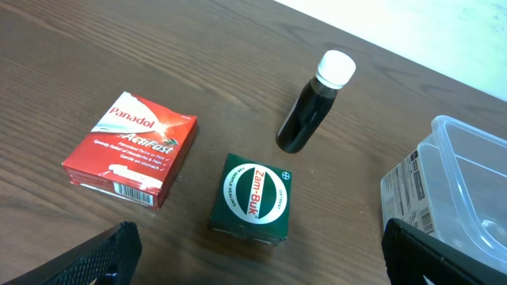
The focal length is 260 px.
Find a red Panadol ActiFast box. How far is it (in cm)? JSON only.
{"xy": [123, 162], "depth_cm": 19.4}
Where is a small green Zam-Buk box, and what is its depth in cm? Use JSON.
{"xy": [252, 202], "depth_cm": 21.1}
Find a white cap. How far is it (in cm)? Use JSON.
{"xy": [337, 66], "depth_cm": 21.8}
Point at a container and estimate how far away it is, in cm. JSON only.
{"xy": [444, 188], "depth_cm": 21.1}
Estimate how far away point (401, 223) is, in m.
0.086
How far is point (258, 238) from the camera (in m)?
0.209
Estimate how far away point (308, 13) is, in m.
0.538
